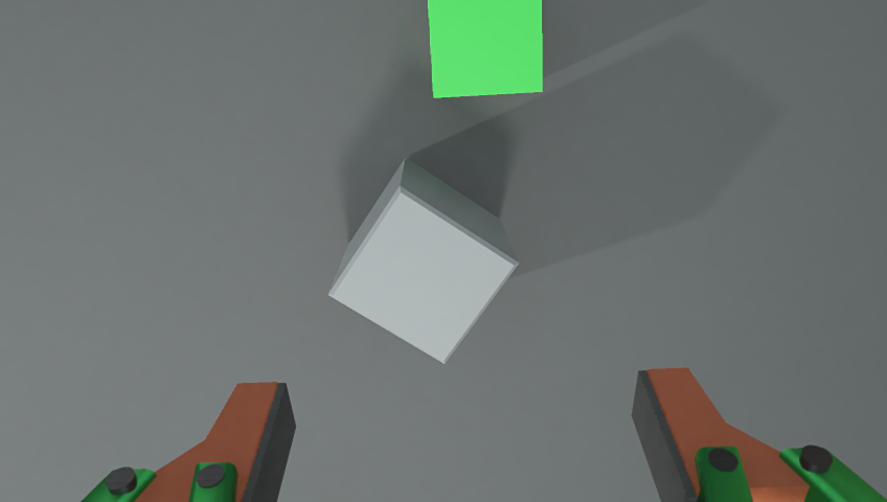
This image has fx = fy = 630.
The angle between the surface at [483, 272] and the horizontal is 0 deg.
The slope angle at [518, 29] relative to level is 0 deg.
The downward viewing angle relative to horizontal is 72 deg.
